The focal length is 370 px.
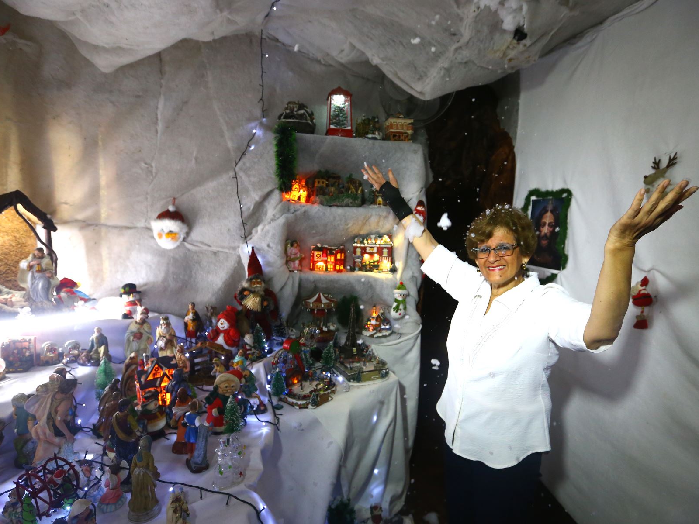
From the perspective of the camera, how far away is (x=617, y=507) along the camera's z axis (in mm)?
2427

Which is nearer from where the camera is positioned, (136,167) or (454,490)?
(454,490)

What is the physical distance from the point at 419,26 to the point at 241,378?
8.80 ft

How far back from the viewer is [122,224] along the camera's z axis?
3.16m

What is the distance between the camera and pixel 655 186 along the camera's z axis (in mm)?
2144

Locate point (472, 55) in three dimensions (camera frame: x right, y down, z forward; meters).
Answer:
(0.91, -1.55, 2.84)

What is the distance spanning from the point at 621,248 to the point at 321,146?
277 centimetres

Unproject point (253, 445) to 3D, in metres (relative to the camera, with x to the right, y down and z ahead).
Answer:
(-0.53, 1.01, 2.02)

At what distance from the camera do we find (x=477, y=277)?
1856mm

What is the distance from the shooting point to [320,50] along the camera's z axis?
3.56 metres

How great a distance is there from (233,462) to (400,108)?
11.6ft

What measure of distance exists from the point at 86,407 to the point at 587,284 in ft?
10.9

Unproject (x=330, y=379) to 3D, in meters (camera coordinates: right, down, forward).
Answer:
(-0.15, 0.87, 2.75)

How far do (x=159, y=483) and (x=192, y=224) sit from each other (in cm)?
219

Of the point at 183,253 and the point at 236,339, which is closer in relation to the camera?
the point at 236,339

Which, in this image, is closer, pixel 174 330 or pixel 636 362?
pixel 636 362

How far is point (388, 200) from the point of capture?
6.75 ft

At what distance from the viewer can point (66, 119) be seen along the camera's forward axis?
2.84m

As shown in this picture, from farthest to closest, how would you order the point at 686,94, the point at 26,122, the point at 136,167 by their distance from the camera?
the point at 136,167 > the point at 26,122 > the point at 686,94

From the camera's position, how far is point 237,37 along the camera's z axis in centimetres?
337

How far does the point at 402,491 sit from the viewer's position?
3160 millimetres

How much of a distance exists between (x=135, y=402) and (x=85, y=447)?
29cm

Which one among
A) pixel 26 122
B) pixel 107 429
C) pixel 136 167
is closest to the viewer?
pixel 107 429
